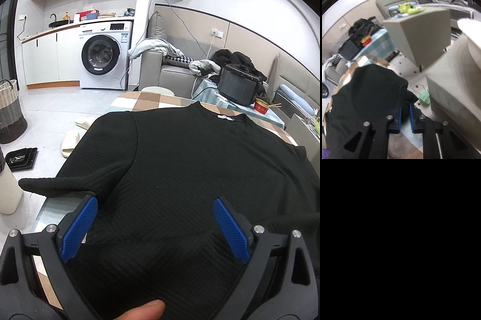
### Checking: how far is point x=26, y=181 from my camera right now? (in centimeters)
17.3

### How far off is the checked table @ x=149, y=101 from whoever took this picture? (in centimeters)
44.6

### How far away from the viewer does point x=195, y=83 sit? (in centimeters)
152.1

### Quick one: depth of point x=166, y=203? (in centimeters)
19.3

### Which one is less deep in the scene, point x=263, y=55 or point x=53, y=152?
point x=53, y=152

### How much distance separates the camera from point x=71, y=39? (in centimeters)
136.2

